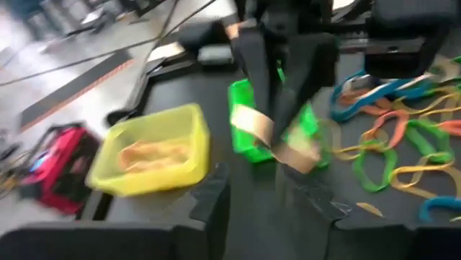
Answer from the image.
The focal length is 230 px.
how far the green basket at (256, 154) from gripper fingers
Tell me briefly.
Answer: 238 millimeters.
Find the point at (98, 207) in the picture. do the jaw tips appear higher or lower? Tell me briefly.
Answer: In the picture, the jaw tips appear higher than the point at (98, 207).
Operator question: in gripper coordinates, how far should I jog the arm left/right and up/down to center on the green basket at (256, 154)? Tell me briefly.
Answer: It's 25 millimeters to the right and 93 millimeters down.
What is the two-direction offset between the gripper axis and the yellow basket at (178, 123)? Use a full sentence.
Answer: Move the gripper 113 millimeters to the left and 78 millimeters down.
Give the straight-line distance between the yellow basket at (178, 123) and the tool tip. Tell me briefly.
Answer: That's about 348 millimeters.
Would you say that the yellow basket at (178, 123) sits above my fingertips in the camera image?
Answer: Yes.
